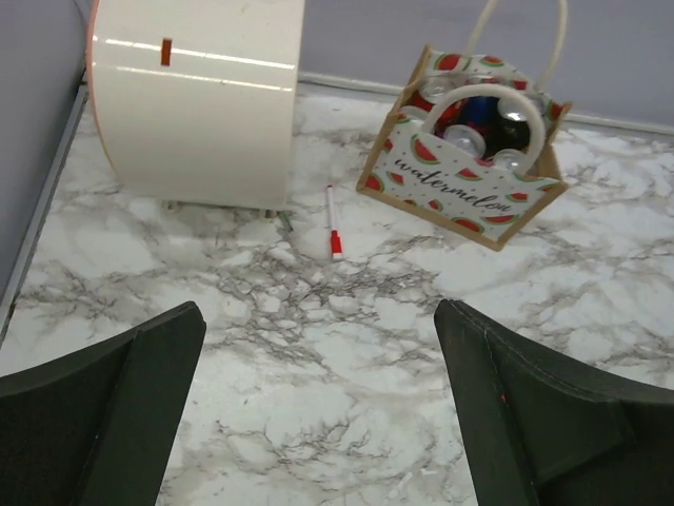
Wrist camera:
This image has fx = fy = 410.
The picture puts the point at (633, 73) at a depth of 63.1 cm.
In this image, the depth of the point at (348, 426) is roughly 47.1 cm.
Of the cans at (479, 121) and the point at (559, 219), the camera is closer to the cans at (479, 121).
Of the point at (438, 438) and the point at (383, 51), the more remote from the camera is the point at (383, 51).
